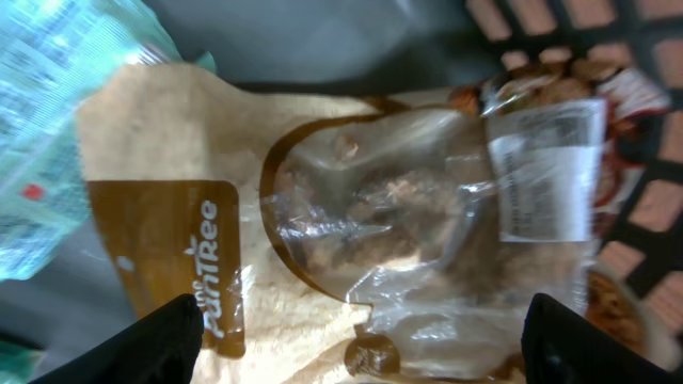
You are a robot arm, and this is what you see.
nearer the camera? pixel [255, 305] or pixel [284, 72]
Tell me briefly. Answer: Pixel [255, 305], by the look of it.
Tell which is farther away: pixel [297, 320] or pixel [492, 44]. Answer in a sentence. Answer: Pixel [492, 44] is further away.
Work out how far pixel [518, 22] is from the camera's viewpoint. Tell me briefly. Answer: 5.9 in.
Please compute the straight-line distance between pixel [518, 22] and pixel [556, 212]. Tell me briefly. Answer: Straight line: 3.4 in.
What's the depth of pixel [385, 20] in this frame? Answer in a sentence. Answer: I'd say 6.6 in.
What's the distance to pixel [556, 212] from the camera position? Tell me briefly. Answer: 4.7 in, roughly.
